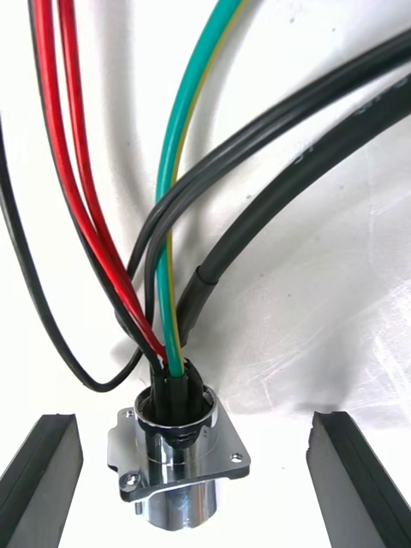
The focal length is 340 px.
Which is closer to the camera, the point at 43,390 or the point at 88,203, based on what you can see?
the point at 88,203

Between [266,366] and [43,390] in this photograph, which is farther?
[43,390]

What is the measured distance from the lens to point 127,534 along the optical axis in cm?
21.4

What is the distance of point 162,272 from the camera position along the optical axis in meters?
0.070

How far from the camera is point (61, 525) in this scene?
9.7 cm

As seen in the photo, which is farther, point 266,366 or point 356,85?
point 266,366

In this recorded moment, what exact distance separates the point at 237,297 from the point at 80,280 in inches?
1.55

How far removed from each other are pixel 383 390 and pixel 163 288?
62 mm

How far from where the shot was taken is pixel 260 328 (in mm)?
81

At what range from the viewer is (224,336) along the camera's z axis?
0.085 metres

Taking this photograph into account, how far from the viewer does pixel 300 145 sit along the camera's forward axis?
56 mm

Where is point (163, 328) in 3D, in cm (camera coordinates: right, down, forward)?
(-0.9, 1.2, 7.5)

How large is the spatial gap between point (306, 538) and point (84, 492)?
116 millimetres

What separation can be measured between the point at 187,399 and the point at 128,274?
38mm

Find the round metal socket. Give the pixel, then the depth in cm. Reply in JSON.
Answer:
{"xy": [179, 457], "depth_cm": 8.9}

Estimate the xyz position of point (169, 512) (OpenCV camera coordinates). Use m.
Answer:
(-0.009, 0.065, 0.090)

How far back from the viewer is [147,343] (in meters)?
0.078

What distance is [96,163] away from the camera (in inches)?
2.53

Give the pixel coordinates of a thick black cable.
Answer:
(300, 172)
